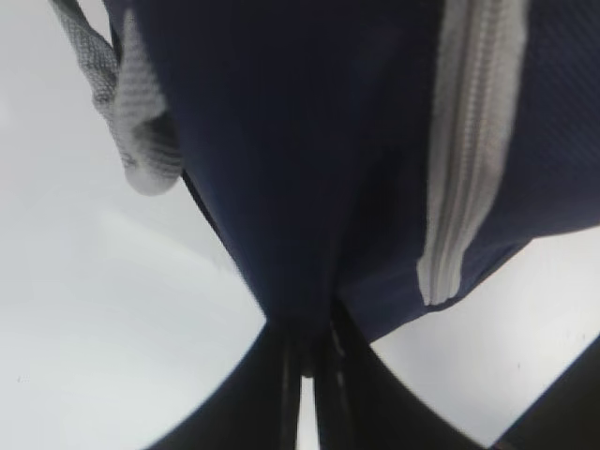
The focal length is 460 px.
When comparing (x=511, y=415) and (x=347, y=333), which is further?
(x=511, y=415)

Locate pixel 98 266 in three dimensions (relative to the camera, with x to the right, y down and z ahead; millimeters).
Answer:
(-122, 34, 281)

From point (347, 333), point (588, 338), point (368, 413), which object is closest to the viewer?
point (368, 413)

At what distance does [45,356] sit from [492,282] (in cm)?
27.4

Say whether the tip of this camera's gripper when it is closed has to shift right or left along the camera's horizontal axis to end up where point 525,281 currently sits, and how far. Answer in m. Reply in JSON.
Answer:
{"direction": "right", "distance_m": 0.133}

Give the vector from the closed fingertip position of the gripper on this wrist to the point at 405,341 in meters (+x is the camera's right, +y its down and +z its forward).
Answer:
(0.061, 0.044, 0.160)

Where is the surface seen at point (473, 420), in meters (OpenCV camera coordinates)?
(0.105, 0.127, 0.280)

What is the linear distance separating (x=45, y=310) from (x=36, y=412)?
6.2 centimetres

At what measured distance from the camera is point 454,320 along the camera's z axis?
11.00 inches

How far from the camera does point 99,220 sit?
0.281 meters

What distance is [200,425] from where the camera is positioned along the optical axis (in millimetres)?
66

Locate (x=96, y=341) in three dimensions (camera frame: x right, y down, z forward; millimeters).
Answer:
(-123, 80, 281)

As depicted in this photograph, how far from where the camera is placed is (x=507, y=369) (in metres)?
0.280

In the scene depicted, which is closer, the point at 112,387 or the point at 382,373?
the point at 382,373

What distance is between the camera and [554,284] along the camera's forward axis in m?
0.279

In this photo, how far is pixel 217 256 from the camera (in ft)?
0.916

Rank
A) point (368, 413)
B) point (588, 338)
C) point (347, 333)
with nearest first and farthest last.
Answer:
point (368, 413)
point (347, 333)
point (588, 338)

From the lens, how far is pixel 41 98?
284 mm

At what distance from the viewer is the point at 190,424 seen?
6.7cm

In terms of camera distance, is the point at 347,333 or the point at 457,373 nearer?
the point at 347,333

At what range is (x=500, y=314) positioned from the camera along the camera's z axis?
0.280 m

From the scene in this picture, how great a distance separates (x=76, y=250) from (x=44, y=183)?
0.045m

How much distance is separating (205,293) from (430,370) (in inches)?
5.66

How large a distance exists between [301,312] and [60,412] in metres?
0.251

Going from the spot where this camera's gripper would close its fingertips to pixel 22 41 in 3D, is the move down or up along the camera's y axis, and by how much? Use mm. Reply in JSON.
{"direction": "up", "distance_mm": 138}

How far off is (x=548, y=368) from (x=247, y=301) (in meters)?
0.186

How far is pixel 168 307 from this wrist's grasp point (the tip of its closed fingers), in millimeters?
182
